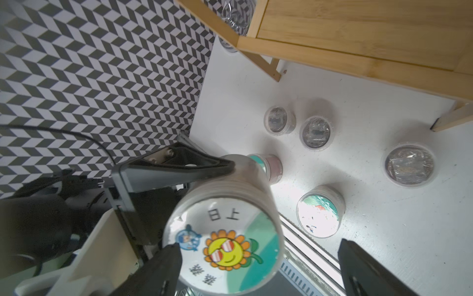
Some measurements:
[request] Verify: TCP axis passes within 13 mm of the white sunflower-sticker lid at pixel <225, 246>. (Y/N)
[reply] N
